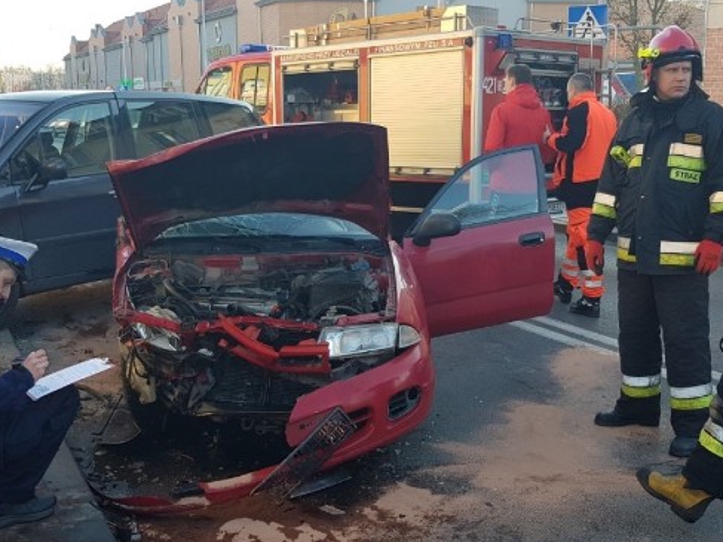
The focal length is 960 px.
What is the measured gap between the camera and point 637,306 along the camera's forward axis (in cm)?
511

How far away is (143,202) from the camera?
523 cm

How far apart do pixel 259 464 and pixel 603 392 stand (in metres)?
2.41

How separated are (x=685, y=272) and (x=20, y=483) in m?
3.29

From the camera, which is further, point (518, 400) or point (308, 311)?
point (518, 400)

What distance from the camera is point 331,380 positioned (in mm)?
4477

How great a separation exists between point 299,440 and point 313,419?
111 mm

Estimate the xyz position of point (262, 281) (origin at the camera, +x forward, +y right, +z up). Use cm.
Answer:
(518, -54, -6)

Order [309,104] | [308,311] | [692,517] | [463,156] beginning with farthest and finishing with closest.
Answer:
1. [309,104]
2. [463,156]
3. [308,311]
4. [692,517]

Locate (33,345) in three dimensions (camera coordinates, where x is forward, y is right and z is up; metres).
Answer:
(7.13, -2.47, -0.56)

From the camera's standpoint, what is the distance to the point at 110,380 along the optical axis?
20.4 feet

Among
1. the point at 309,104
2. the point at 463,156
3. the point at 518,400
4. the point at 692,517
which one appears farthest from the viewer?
the point at 309,104

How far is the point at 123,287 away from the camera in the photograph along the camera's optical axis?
16.3ft

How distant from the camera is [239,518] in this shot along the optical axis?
4166 millimetres

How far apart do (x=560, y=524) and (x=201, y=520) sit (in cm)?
157

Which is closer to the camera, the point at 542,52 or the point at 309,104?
the point at 542,52

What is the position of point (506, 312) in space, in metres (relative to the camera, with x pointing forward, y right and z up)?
(5.93, 0.90, -0.26)

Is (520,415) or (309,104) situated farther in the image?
(309,104)

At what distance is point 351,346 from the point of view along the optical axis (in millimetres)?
4465

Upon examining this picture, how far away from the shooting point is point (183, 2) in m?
63.6

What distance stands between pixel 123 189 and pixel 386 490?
2122mm

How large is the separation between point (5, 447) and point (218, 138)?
2030mm

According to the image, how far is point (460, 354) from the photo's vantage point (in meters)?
6.88
